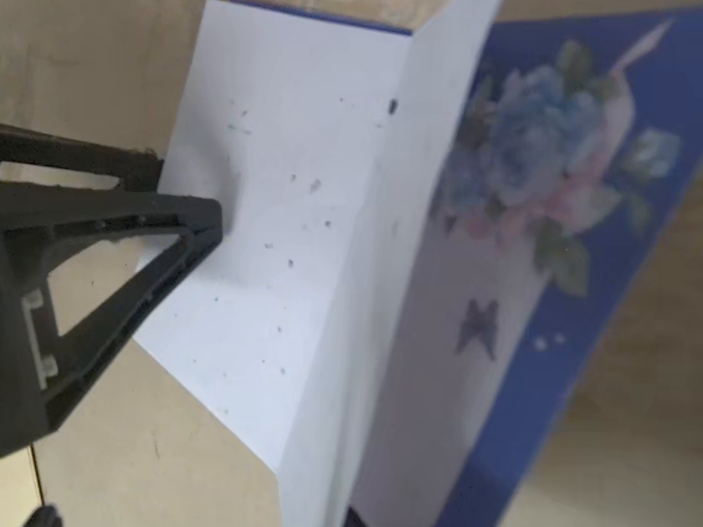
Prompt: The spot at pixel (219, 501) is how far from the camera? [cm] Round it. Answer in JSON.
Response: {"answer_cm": 19}

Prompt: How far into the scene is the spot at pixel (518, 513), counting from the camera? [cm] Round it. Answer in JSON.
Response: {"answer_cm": 15}

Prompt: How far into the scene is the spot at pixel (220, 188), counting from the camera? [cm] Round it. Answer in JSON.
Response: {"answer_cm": 20}

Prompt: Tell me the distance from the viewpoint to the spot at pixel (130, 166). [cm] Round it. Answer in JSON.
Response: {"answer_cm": 20}

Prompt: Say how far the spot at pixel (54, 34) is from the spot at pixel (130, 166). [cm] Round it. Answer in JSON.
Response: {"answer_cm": 13}

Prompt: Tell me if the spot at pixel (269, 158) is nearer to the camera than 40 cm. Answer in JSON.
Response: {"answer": true}

